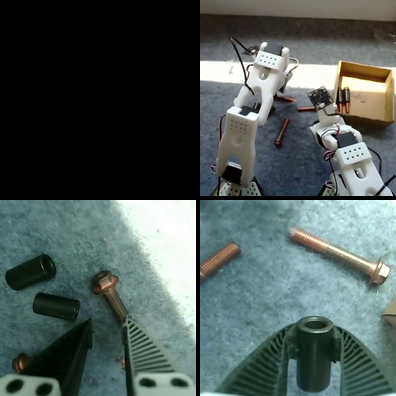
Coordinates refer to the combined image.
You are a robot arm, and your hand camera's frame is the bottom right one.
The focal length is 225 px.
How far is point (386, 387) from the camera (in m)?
0.08
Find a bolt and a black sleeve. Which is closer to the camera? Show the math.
Bolt: at (339, 256), depth ≈ 15.8 cm
Black sleeve: at (312, 353), depth ≈ 11.5 cm
Compare the depths: 11.5 < 15.8
Closer: black sleeve
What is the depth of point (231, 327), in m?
0.15
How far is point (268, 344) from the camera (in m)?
0.11
